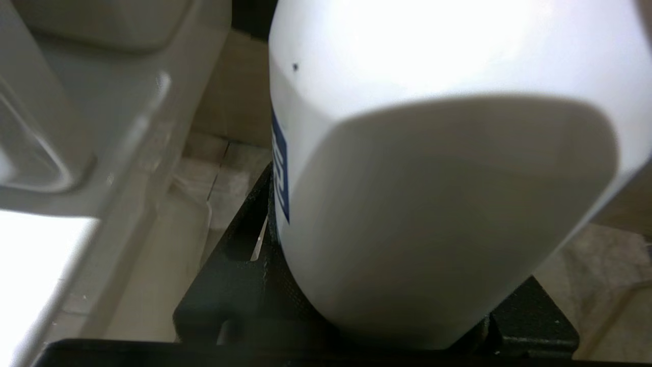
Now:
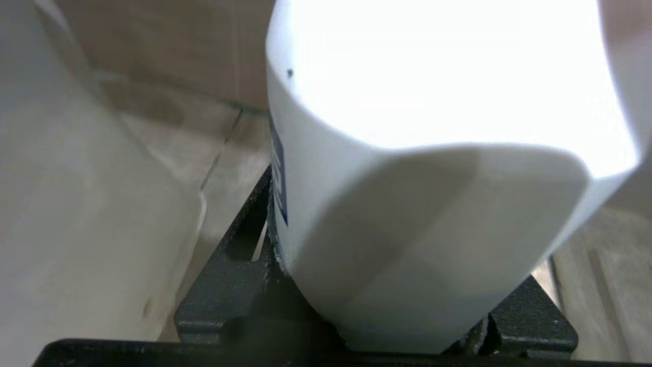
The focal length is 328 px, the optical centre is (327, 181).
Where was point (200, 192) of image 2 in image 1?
[207, 201]
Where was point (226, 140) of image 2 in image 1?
[220, 165]
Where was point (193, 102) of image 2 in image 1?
[196, 137]
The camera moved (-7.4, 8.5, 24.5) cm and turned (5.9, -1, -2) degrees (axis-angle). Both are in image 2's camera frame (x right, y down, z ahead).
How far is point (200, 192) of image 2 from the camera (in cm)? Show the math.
Same point in image 1: (207, 201)
Lens distortion: small
Without the rotation = (207, 201) rotated by (-5.9, 1, 2) degrees = (211, 231)
Parallax in y = 231 − 192 = 39 px
Pixels from centre = 231 − 181 = 50 px
Depth = (focal length × move down − pixels from centre × move ahead) ÷ parallax = (328 × 8.5 − 50 × 24.5) ÷ 39 = (2788 − 1225) ÷ 39 = 1563 ÷ 39 = 40.1 cm
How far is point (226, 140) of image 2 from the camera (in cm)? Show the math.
Same point in image 1: (220, 165)
Lens distortion: small
Without the rotation = (220, 165) rotated by (-5.9, 1, 2) degrees = (226, 195)
Parallax in y = 195 − 140 = 55 px
Pixels from centre = 195 − 181 = 14 px
Depth = (focal length × move down − pixels from centre × move ahead) ÷ parallax = (328 × 8.5 − 14 × 24.5) ÷ 55 = (2788 − 343) ÷ 55 = 2445 ÷ 55 = 44.5 cm
